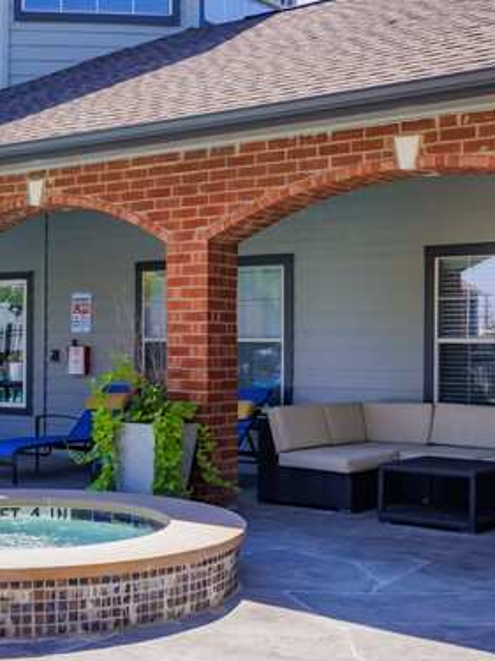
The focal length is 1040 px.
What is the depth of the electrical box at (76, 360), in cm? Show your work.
Endpoints: (75, 341), (75, 376)
Physical size ~ 38.7 cm
Size in pixels = 376 - 341 = 35 px
Depth = focal length * physical size / size in pixels = 1040 * 38.7 / 35 = 1149.9 cm
